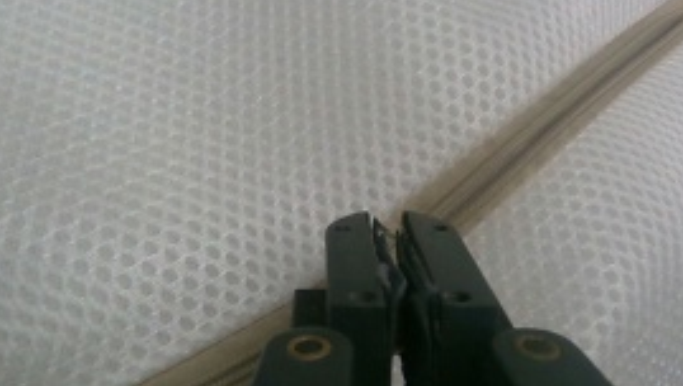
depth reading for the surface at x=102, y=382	9.9 centimetres
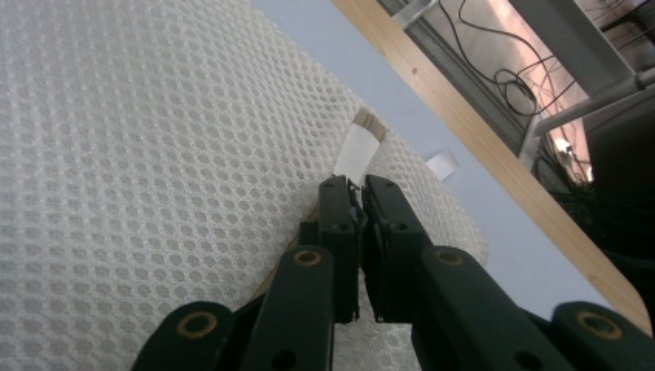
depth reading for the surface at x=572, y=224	23.5 centimetres
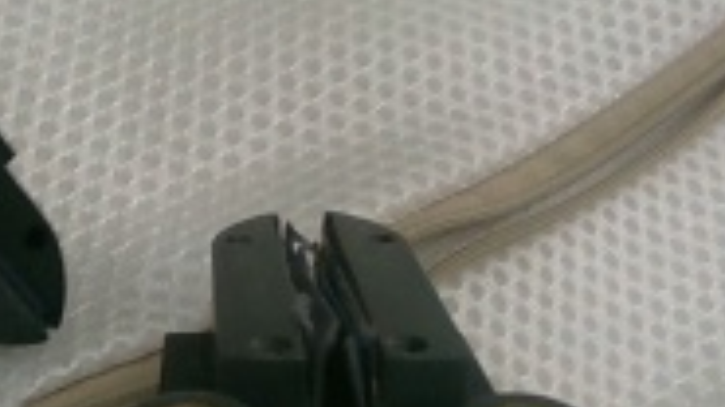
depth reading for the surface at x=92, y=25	13.2 centimetres
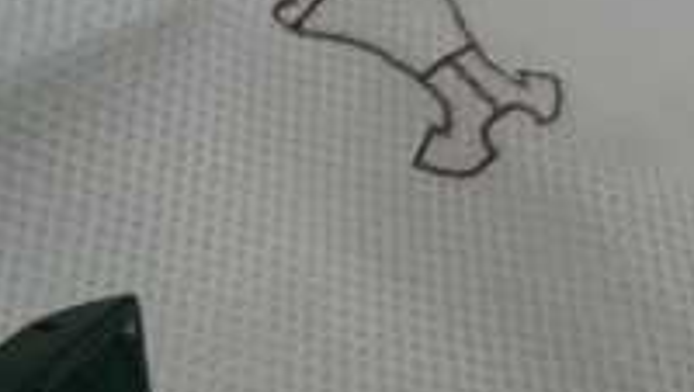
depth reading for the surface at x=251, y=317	16.7 centimetres
